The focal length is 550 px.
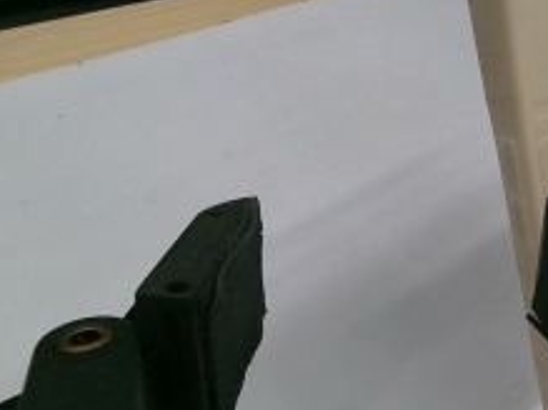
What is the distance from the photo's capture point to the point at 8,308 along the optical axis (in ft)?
0.86

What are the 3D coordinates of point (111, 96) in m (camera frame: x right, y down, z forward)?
(-0.103, -0.070, 0.381)

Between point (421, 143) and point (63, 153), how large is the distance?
0.22 m

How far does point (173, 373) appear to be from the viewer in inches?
2.87

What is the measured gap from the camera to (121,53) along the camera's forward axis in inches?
16.41

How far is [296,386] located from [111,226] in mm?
131

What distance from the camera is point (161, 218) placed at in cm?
30.6

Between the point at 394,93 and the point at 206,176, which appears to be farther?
the point at 394,93

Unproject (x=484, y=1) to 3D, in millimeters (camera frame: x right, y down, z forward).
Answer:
(41, -40, 103)

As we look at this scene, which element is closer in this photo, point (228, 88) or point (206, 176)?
point (206, 176)

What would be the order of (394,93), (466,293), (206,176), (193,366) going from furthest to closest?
(394,93), (206,176), (466,293), (193,366)

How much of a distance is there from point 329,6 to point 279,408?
37.8 centimetres

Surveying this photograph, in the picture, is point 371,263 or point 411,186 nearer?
point 371,263

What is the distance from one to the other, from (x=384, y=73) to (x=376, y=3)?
11.9cm

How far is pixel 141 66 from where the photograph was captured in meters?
0.41

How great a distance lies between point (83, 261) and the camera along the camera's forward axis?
283 mm

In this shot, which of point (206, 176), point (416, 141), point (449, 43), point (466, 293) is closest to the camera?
point (466, 293)

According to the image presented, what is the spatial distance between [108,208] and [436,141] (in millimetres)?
215

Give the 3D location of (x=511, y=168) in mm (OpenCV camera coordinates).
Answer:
(53, -8, 116)

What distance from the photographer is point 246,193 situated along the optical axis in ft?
1.06

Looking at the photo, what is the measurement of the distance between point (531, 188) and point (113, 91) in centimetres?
32.0

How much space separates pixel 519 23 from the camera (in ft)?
0.34

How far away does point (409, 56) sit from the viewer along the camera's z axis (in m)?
0.45
